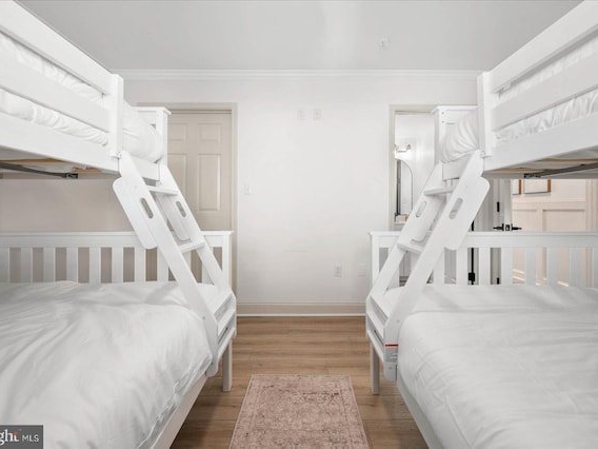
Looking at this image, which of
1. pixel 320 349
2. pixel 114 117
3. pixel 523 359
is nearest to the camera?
pixel 523 359

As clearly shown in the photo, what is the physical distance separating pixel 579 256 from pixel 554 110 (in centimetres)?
123

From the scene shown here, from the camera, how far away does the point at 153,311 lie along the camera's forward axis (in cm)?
130

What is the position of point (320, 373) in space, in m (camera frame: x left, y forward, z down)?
(-0.13, 2.11, 0.87)

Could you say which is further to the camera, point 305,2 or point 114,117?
point 305,2

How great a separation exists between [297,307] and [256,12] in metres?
2.43

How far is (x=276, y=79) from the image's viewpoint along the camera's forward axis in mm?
3408

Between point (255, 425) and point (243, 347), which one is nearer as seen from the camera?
point (255, 425)

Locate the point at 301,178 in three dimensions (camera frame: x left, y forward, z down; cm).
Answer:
(-3, 341, -43)

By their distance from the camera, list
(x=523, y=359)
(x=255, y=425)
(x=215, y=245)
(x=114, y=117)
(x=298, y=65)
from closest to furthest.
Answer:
(x=523, y=359) < (x=114, y=117) < (x=255, y=425) < (x=215, y=245) < (x=298, y=65)

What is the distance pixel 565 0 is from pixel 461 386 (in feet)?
8.97

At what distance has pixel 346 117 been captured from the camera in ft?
11.2

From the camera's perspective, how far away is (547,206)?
3.69 meters

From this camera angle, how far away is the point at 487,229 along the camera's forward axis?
344 cm

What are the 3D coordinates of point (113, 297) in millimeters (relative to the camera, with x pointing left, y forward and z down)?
(814, 1612, 321)

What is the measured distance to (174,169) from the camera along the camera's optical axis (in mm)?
3478

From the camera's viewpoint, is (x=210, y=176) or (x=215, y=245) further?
(x=210, y=176)

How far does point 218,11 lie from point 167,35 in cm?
54

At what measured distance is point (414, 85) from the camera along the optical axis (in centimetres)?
340

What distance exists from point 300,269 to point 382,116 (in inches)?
64.2

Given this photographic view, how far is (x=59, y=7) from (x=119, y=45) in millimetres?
515

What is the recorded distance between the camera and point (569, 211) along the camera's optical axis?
336 cm

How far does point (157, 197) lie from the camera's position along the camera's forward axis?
176 centimetres
